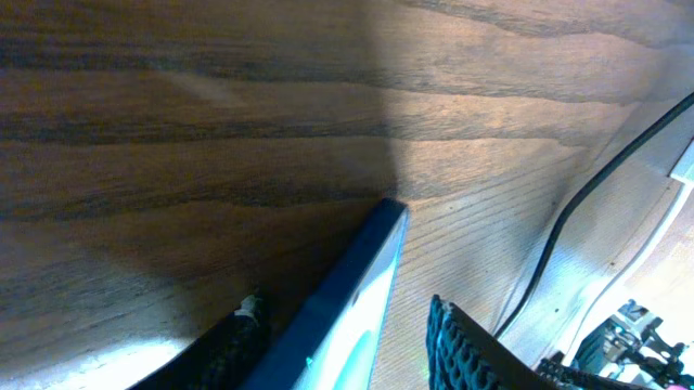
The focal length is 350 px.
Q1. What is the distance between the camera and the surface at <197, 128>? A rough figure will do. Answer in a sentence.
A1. The distance between the lens and the surface at <197, 128> is 6cm.

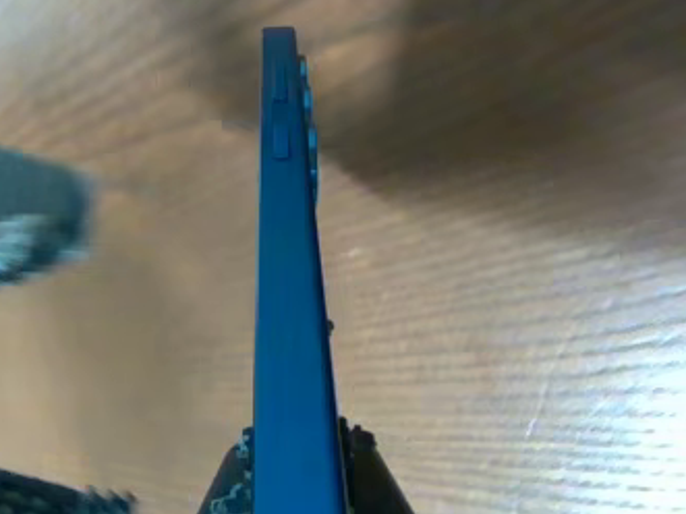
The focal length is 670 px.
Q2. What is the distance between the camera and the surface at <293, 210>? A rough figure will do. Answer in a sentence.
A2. The distance between the lens and the surface at <293, 210> is 11cm.

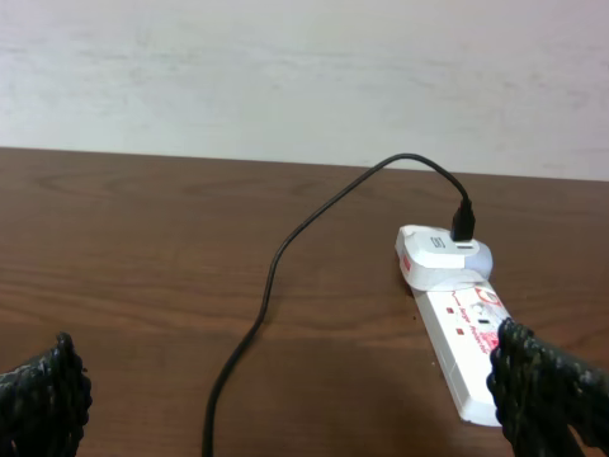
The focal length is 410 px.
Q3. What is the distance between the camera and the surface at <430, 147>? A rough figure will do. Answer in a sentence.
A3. The distance between the lens and the surface at <430, 147> is 61cm.

